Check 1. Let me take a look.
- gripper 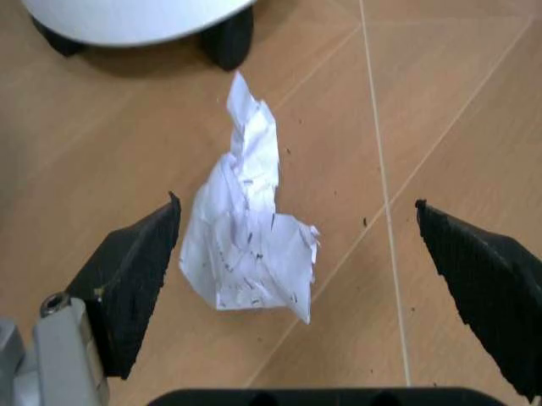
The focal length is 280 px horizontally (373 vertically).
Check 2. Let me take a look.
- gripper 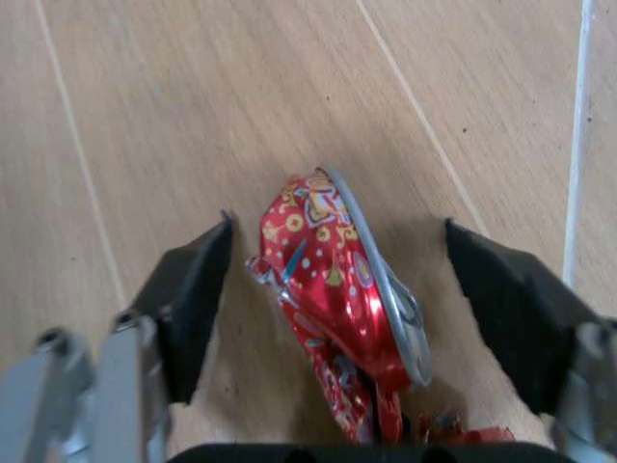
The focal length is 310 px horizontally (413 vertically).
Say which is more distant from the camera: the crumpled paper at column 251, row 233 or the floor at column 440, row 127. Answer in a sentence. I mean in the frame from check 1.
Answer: Depth comparison of the crumpled paper at column 251, row 233 and the floor at column 440, row 127: the farther is the floor.
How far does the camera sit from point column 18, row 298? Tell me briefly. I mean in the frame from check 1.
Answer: Point column 18, row 298 is at a depth of 27 cm.
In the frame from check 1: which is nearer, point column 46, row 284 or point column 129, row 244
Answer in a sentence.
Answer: Comparing point column 46, row 284 and point column 129, row 244, the smaller distance from the camera belongs to point column 129, row 244.
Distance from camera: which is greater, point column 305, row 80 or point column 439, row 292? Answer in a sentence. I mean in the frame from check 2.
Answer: Of point column 305, row 80 and point column 439, row 292, the one with the larger depth is point column 305, row 80.
